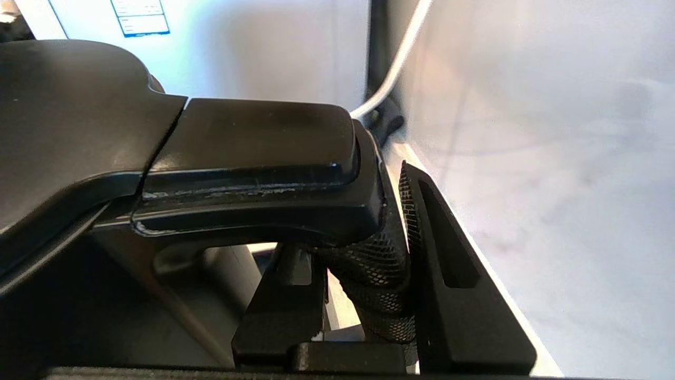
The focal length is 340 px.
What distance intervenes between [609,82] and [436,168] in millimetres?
207

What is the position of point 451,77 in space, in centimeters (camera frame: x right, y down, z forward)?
(10.3, -10.5, 31.0)

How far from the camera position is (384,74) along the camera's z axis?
1.475 ft

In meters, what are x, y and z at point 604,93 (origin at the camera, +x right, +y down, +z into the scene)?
(0.134, -0.050, 0.170)

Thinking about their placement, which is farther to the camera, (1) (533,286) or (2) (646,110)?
(1) (533,286)

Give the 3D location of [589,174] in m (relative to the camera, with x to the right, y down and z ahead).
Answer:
(0.138, -0.010, 0.185)

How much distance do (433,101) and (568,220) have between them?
0.612 feet

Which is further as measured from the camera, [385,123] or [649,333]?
[385,123]

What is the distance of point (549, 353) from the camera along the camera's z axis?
0.784ft

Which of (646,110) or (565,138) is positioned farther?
(565,138)

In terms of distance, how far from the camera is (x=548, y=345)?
9.39 inches

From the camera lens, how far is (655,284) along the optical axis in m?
0.16

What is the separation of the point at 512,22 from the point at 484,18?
32 mm

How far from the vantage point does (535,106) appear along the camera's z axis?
0.709 feet

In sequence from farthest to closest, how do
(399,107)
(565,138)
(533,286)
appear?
(399,107) → (533,286) → (565,138)

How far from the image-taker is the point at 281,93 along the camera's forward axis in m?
0.42

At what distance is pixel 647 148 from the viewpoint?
0.15 m

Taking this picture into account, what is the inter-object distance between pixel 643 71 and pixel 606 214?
0.237 ft

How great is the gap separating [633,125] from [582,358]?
146 millimetres

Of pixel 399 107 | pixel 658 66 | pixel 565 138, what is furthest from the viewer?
pixel 399 107

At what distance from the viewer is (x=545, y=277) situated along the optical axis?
23.2cm

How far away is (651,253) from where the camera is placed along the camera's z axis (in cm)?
16.0

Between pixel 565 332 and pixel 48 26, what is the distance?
49.9 cm
